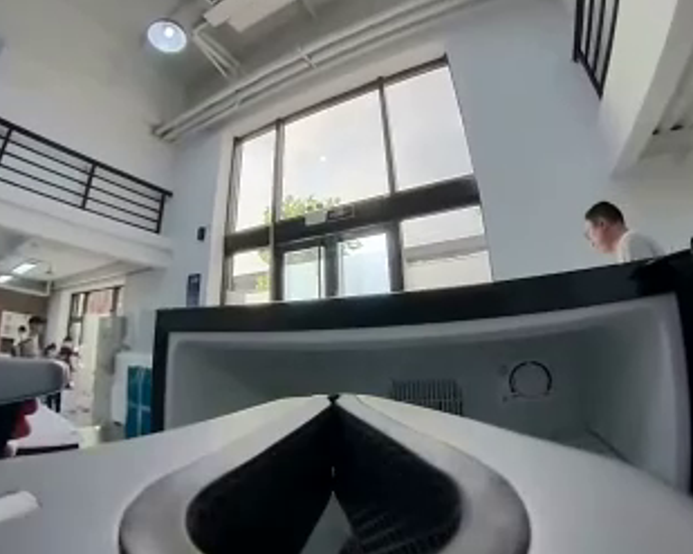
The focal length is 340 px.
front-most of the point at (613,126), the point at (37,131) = The point at (613,126)
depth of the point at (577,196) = 253 centimeters
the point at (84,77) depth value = 350 centimeters
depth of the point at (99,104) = 379 centimeters
